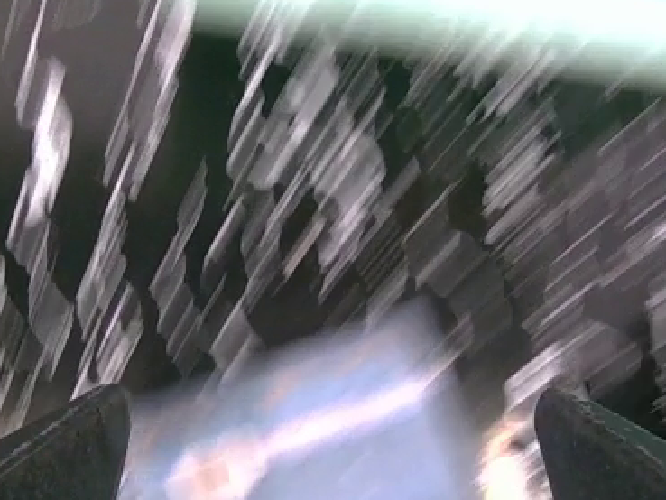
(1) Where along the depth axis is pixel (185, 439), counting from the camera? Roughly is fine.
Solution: Pixel (185, 439) sits 13 inches from the camera.
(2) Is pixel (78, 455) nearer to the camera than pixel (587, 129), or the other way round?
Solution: Between pixel (587, 129) and pixel (78, 455), the lens is nearest to pixel (78, 455).
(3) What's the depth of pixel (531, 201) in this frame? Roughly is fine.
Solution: Looking through the camera, pixel (531, 201) is about 16 inches away.
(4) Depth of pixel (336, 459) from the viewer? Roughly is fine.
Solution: The camera is separated from pixel (336, 459) by 13 inches.
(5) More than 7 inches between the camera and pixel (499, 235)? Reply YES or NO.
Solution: YES.
